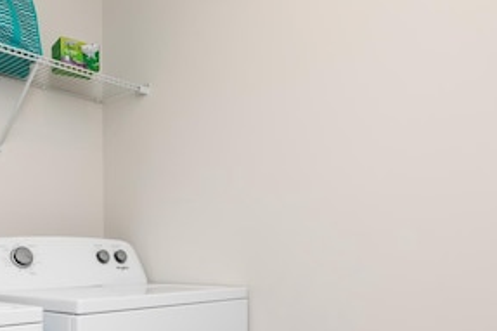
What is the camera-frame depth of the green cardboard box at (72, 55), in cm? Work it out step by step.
Opposite edges: (51, 56), (100, 56)
True span across the view ≈ 18.0 cm
Span in pixels = 100 - 51 = 49 px
Focal length ≈ 540 px
Depth = focal length * true span / span in pixels = 540 * 18.0 / 49 = 198.4 cm
